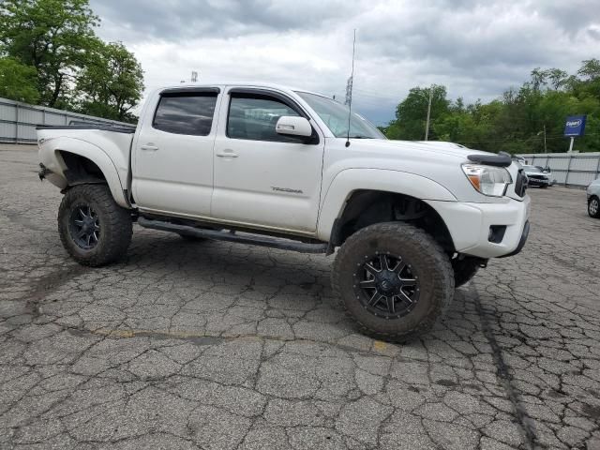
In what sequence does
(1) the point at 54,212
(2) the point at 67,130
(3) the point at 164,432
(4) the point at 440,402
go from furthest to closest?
(1) the point at 54,212
(2) the point at 67,130
(4) the point at 440,402
(3) the point at 164,432

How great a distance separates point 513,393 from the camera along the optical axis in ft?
9.48

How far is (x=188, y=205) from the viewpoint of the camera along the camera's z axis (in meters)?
4.34

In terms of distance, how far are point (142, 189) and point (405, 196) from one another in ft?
8.44

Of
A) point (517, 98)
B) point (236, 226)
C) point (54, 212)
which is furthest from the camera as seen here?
point (517, 98)

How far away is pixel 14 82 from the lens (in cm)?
2923

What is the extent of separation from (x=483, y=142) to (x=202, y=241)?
63043 mm

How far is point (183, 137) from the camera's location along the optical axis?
4344 millimetres

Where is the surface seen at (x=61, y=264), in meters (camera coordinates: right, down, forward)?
(-2.56, 0.43, 4.95)

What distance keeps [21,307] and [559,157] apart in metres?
35.0

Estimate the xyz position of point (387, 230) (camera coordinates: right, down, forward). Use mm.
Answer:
(644, 38, 3391)

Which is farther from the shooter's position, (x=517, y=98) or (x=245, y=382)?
(x=517, y=98)

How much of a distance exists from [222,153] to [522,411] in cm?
298

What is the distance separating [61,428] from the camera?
227 cm

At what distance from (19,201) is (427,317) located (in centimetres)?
787

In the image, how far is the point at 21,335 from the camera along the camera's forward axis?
3264mm

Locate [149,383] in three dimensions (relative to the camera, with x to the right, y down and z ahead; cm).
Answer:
(-89, 94, 272)

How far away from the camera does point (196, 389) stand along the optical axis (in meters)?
2.68

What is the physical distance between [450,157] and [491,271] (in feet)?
10.5

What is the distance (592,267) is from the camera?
6.45 m

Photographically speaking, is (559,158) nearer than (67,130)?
No

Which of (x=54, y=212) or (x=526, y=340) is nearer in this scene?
(x=526, y=340)

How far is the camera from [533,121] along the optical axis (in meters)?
57.2
